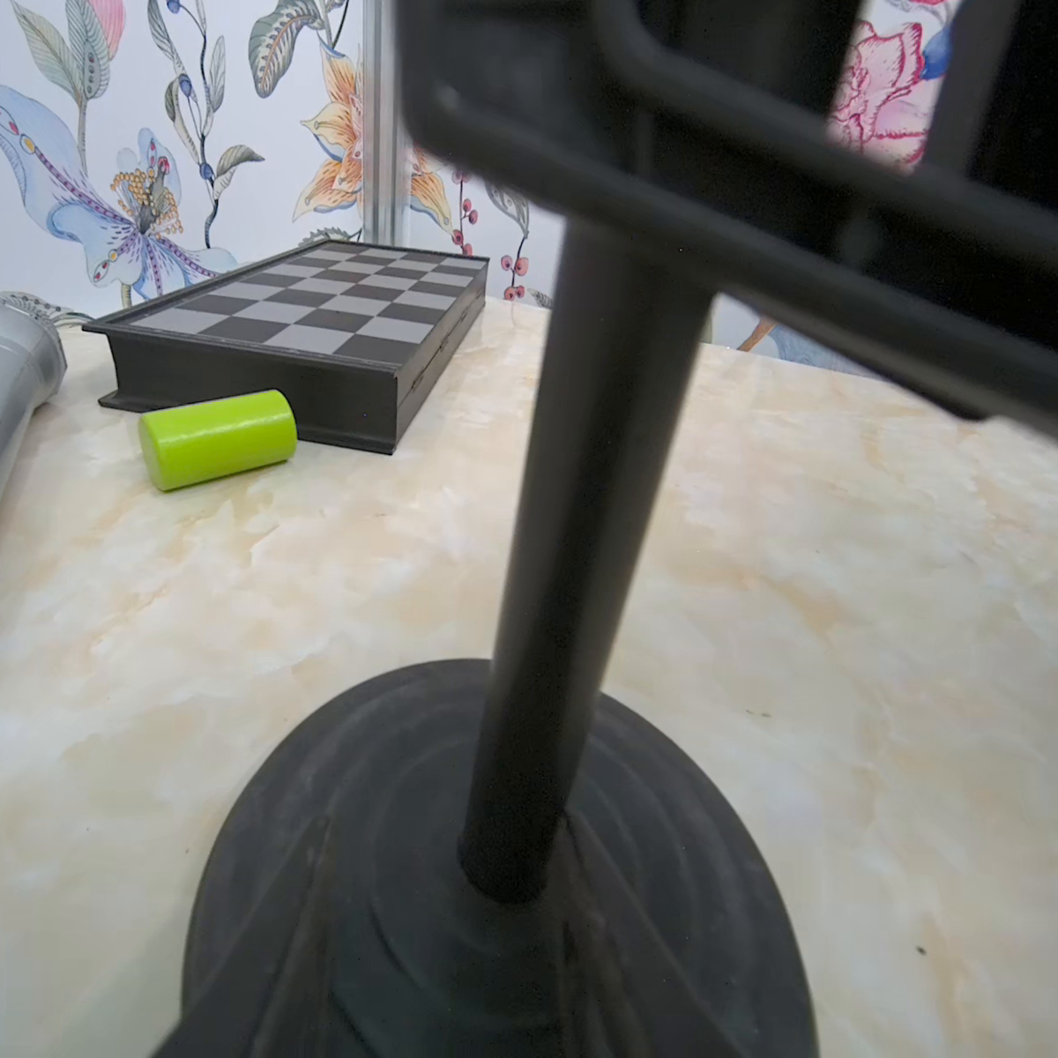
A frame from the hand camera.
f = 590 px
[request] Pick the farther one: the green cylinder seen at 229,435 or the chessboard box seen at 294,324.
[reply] the chessboard box
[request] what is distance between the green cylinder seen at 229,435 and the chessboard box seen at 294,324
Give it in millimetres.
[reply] roughly 98 millimetres
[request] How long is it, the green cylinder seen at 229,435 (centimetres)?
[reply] roughly 5.9 centimetres
